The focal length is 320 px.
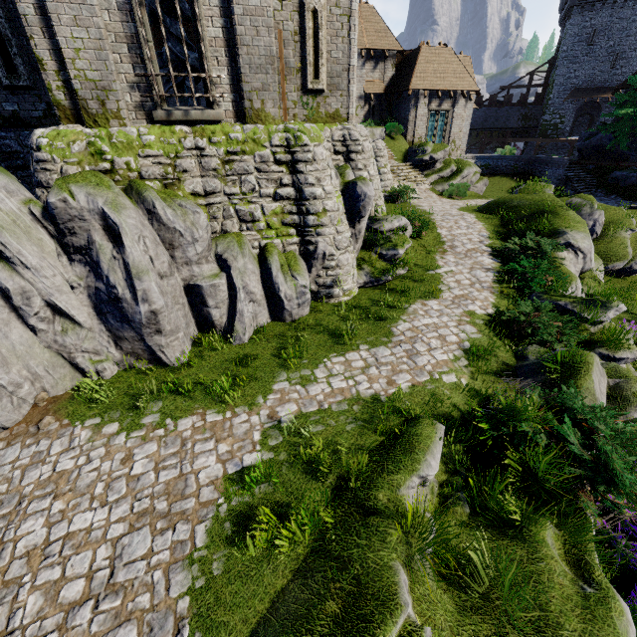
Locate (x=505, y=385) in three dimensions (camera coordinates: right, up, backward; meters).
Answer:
(4.50, -1.62, -7.67)

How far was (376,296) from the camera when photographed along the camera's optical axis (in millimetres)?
10875

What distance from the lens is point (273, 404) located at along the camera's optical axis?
270 inches

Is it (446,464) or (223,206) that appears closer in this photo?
(446,464)

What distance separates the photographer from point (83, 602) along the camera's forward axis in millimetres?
4234

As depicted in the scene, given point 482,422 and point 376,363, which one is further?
point 376,363

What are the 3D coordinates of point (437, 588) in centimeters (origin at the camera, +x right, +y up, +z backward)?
(147, -334, -394)

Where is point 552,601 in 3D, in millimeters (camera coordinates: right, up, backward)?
(2745, -3317, -3730)

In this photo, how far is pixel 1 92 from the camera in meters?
9.18

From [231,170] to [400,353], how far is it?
267 inches

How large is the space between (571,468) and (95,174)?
1106 centimetres

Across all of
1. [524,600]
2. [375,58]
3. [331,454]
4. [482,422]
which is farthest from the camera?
[375,58]

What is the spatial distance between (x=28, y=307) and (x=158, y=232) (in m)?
3.19

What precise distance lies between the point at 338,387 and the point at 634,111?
127ft

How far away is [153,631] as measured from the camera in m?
3.86

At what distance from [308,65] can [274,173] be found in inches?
202

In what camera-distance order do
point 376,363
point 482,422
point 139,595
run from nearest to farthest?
point 139,595 → point 482,422 → point 376,363

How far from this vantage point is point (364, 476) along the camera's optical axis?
5098mm

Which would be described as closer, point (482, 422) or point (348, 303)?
point (482, 422)

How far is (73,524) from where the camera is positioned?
16.8 ft

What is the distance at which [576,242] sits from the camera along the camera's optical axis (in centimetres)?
1284

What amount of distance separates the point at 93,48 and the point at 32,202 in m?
3.71

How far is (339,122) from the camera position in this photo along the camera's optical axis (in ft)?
40.8
